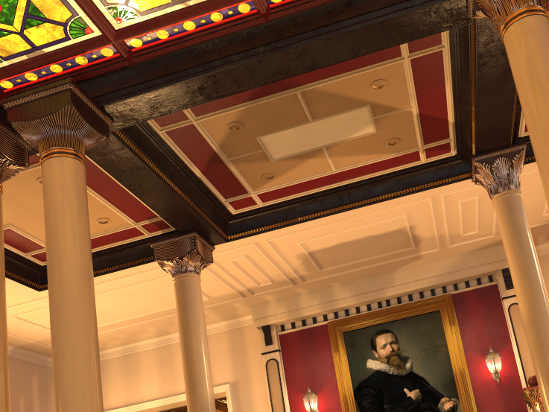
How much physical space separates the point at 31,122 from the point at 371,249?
6.75 metres

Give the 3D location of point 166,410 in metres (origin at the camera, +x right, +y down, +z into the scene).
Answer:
(-2.37, 4.48, 14.09)

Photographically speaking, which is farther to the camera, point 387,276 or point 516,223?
point 387,276

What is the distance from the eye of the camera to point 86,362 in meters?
5.07

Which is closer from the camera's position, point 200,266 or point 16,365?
point 200,266

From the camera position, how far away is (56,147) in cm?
587

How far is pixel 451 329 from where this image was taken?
39.6ft

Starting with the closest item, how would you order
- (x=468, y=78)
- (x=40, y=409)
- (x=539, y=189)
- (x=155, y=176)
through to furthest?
(x=468, y=78) < (x=155, y=176) < (x=539, y=189) < (x=40, y=409)

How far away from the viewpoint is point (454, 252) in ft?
39.8

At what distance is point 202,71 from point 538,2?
2.79 metres

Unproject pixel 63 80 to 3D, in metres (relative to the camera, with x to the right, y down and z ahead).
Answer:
(-1.86, -1.07, 6.30)

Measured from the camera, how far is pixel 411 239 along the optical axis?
36.6 ft

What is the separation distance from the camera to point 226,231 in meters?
9.20

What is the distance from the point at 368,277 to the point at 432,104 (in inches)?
227

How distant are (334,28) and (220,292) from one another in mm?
7239

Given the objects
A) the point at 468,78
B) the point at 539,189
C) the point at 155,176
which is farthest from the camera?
the point at 539,189

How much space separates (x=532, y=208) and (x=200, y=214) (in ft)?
18.8

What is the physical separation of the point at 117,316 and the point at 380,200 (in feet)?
20.3

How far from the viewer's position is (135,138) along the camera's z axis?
7.03 meters

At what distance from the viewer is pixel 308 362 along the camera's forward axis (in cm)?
1272

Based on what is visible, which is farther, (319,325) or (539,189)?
(319,325)

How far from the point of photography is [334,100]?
7164 millimetres

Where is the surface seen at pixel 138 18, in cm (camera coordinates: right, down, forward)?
(-111, -147, 582)
